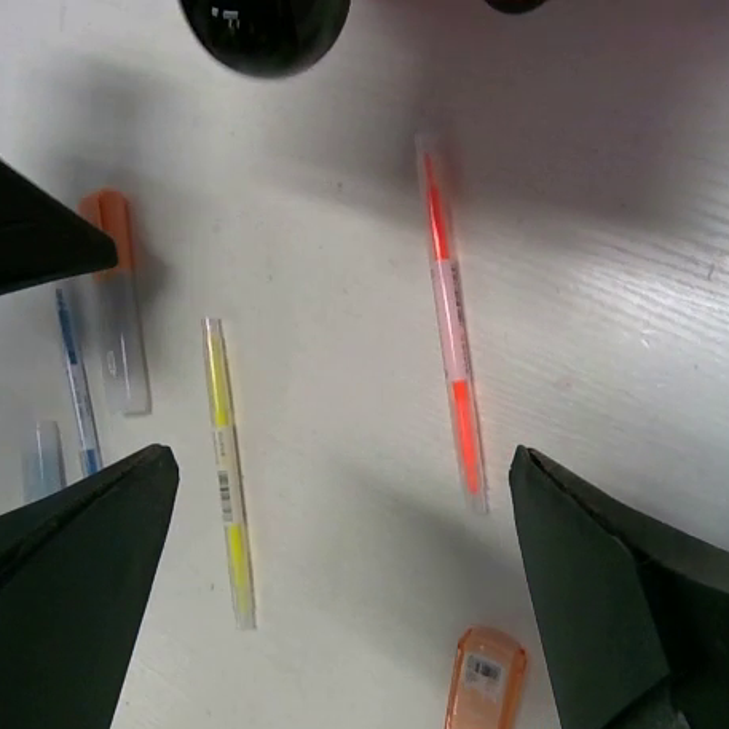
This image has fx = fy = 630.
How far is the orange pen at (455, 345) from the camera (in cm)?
25.6
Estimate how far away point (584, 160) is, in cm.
22.9
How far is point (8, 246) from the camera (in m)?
0.245
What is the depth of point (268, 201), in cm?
29.1
